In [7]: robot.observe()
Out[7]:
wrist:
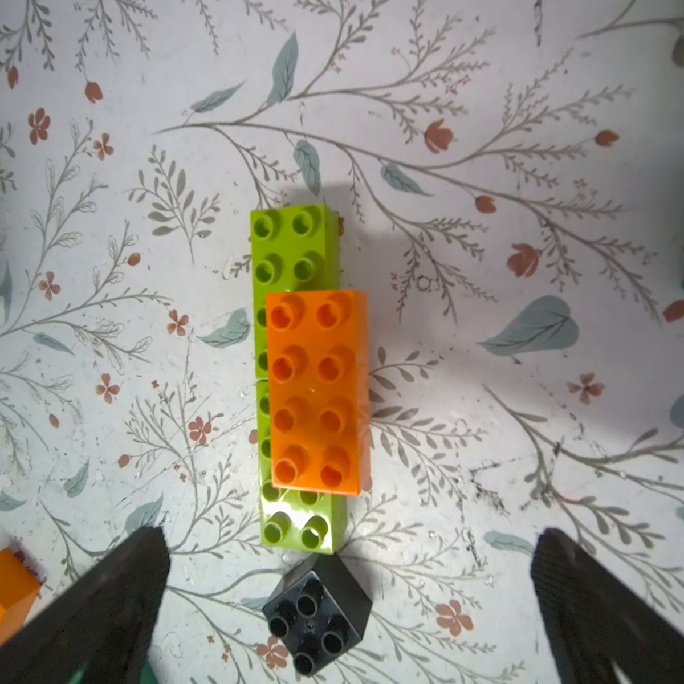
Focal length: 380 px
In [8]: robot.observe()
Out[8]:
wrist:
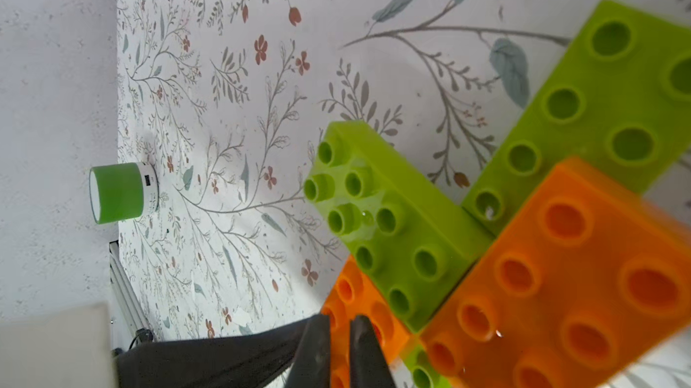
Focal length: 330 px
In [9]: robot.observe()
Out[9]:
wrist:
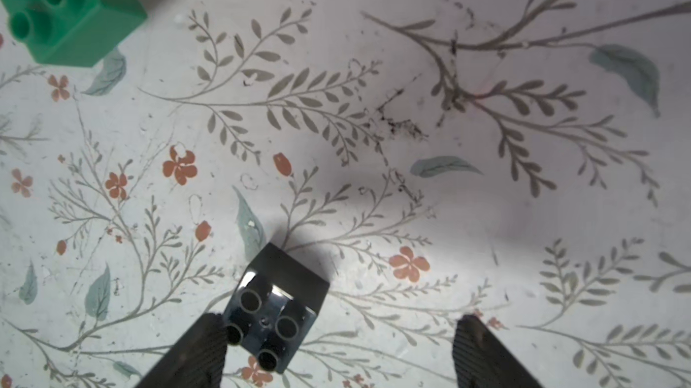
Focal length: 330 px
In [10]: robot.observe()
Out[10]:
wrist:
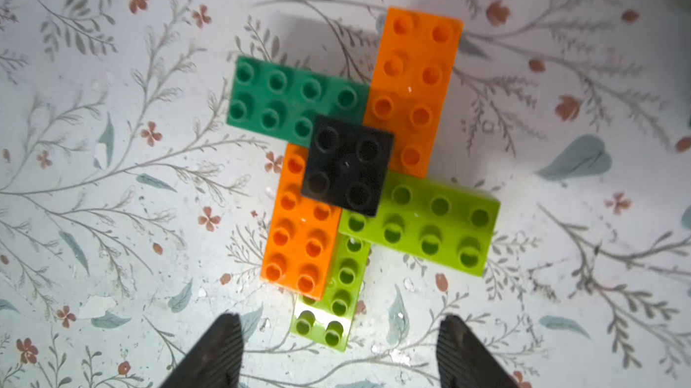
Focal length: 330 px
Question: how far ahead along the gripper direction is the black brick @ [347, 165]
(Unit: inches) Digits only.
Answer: 1.9

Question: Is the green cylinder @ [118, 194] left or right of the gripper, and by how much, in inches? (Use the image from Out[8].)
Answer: left by 9.7

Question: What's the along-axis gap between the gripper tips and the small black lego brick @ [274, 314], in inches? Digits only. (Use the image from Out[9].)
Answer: 0.9

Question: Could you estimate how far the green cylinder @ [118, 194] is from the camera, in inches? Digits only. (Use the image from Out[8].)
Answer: 14.4

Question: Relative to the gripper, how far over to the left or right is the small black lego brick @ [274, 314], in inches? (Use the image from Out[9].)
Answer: left by 1.0

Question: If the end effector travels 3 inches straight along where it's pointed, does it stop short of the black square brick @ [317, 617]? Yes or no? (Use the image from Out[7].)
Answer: No.

